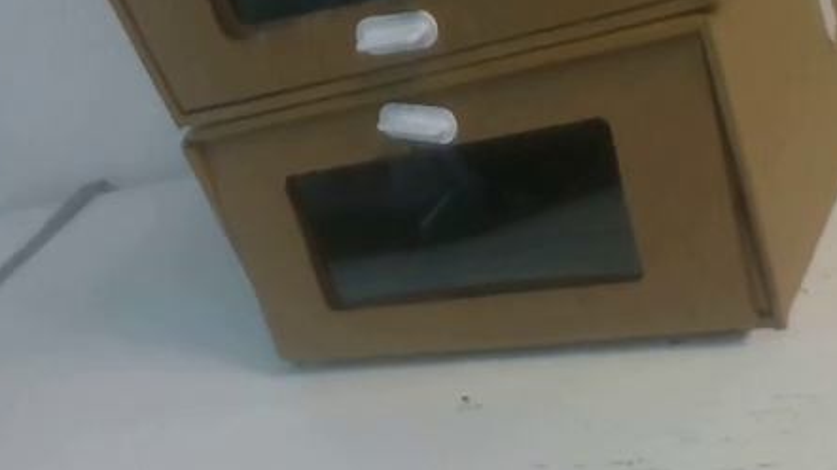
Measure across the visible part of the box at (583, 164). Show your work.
Actual span ≈ 13.8 cm
Edges: (544, 51), (642, 336)
Apparent span = √((642 − 544)² + (336 − 51)²) = 301 px
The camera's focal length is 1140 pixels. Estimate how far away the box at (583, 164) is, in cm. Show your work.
Depth = focal length × actual span / apparent span = 1140 × 13.8 / 301 = 52.3 cm
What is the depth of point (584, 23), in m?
0.458
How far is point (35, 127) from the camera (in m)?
1.133
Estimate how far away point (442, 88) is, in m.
0.502
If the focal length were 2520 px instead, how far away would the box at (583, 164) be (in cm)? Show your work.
Depth = focal length × actual span / apparent span = 2520 × 13.8 / 301 = 115.5 cm
